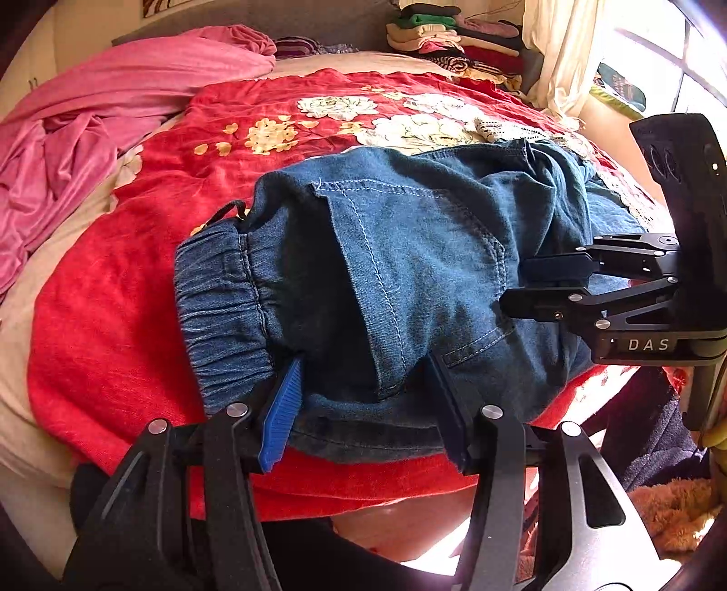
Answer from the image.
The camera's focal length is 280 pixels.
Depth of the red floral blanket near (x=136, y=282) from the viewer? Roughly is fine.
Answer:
14 cm
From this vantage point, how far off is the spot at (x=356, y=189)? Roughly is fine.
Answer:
13 cm
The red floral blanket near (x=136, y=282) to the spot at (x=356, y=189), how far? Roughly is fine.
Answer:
15 cm
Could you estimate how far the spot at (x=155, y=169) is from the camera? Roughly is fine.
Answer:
24 cm
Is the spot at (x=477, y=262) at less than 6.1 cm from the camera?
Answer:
no
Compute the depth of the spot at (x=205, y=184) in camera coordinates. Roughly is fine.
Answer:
21 cm
